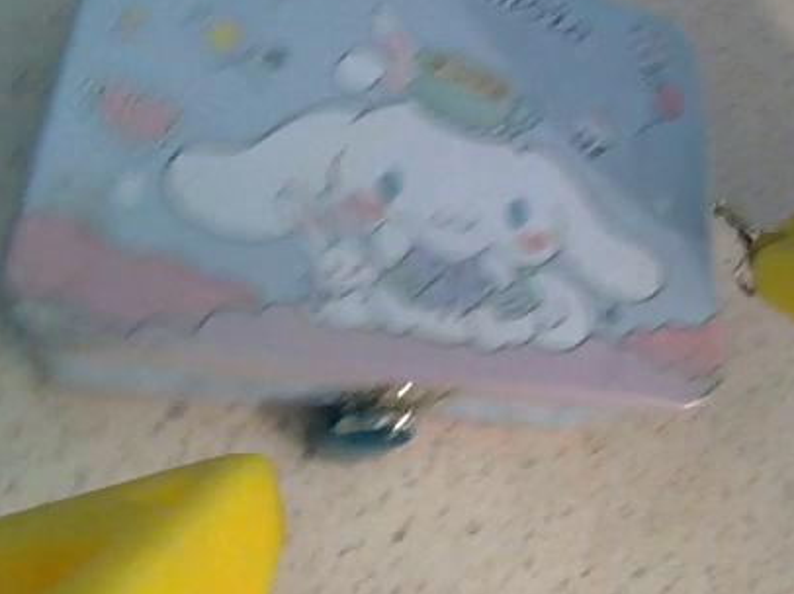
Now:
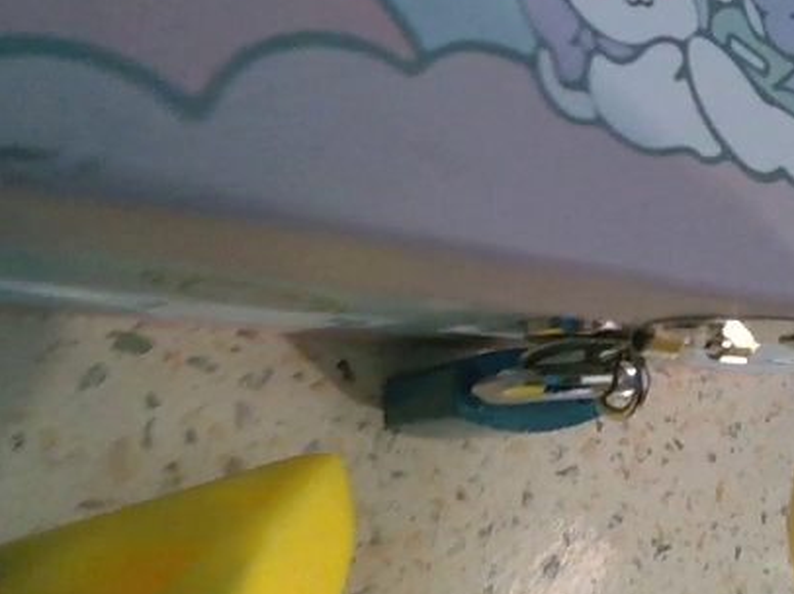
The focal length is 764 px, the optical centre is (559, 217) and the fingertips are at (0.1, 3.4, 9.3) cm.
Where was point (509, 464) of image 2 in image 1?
[374, 477]
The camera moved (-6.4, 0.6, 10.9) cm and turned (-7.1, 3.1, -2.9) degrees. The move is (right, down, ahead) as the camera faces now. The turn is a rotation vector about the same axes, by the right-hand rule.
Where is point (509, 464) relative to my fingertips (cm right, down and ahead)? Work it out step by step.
Same point in image 1: (374, 477)
Lens distortion: small
With the camera's turn undone = (374, 477) rotated by (7.1, -3.1, 2.9) degrees = (326, 368)
Disparity in x = 326 - 509 = -183 px
Pixels from centre = 326 - 559 = -233 px
Depth = (focal length * move right - pixels from centre * move ahead) / disparity = (764 * (-6.4) - (-233) * 10.9) / (-183) = (-4889.6 - (-2539.7)) / (-183) = -2349.9 / (-183) = 12.8 cm
Right of the camera = (x - centre x) * depth / focal length = (509 - 559) * 12.8 / 764 = -0.8 cm
Down from the camera = (y - centre y) * depth / focal length = (464 - 217) * 12.8 / 764 = 4.1 cm
From the fingertips = (right, down, depth) - fingertips = (-0.8, 4.1, 12.8) - (0.1, 3.4, 9.3) = (-0.9, 0.7, 3.5) cm
Between the fingers? no
